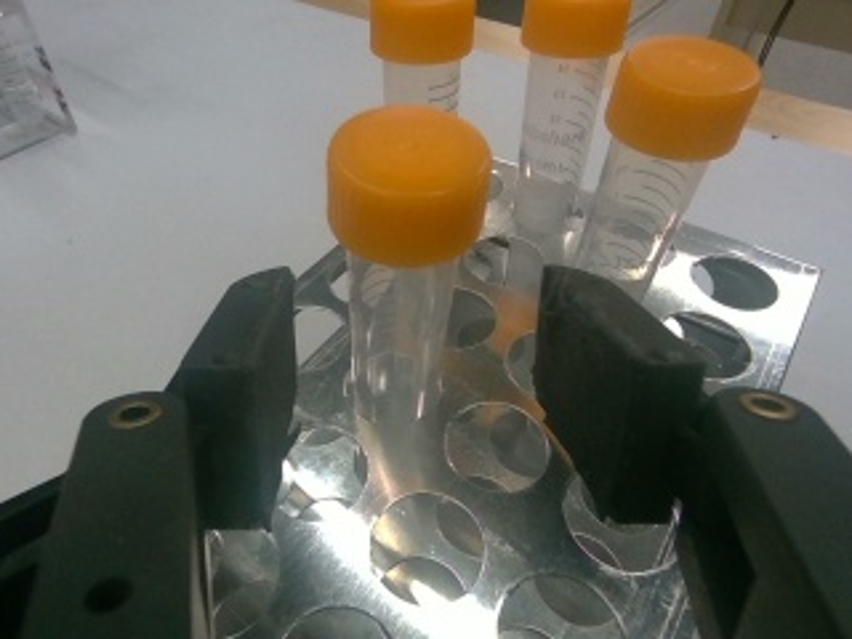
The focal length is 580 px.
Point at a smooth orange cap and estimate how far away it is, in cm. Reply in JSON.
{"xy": [419, 27], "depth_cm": 11.0}
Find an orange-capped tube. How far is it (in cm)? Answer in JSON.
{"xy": [408, 153], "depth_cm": 7.2}
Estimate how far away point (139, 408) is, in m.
0.072
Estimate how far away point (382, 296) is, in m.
0.086
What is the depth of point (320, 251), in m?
0.260
